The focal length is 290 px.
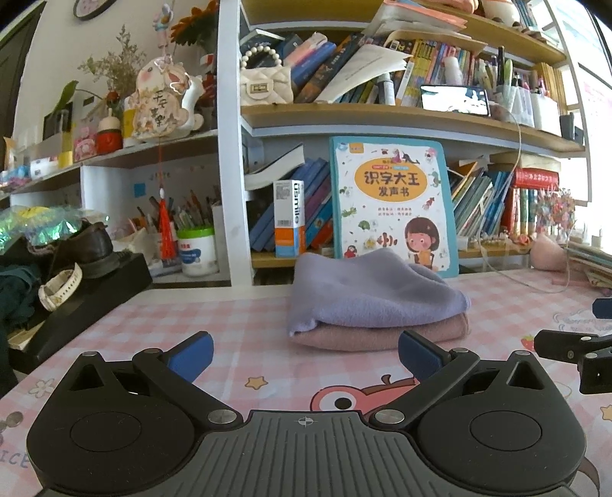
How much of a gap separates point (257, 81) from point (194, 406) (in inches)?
21.44

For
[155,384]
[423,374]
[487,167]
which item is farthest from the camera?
[487,167]

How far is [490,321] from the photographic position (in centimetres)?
31.2

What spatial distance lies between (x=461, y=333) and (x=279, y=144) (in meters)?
0.63

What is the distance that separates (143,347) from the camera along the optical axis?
11.58 inches

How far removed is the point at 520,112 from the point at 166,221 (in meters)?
0.81

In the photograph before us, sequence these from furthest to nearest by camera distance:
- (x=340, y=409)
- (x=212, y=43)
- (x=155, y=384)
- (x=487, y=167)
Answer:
(x=487, y=167), (x=212, y=43), (x=340, y=409), (x=155, y=384)

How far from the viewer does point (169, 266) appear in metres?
0.60

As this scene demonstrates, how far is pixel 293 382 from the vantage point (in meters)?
0.24

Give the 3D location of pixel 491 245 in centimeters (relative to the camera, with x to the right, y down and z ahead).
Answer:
(41.4, -4.1, 54.7)

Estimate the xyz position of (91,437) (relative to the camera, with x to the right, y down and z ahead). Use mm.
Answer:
(-49, 39, 41)

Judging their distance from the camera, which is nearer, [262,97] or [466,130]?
[262,97]

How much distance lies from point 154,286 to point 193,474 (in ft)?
1.92

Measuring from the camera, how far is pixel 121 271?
1.480ft

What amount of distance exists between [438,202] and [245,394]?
1.593ft

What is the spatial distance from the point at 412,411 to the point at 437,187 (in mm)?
544

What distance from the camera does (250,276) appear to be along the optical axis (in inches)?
20.51

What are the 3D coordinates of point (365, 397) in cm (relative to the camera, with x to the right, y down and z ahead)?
(4.8, 11.0, 21.3)

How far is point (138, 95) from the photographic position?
0.43 meters

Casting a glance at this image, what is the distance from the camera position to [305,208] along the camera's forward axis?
0.57m

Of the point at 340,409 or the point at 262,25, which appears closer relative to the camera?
the point at 340,409

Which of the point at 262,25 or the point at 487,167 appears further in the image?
the point at 487,167

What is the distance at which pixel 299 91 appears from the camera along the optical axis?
0.52 metres
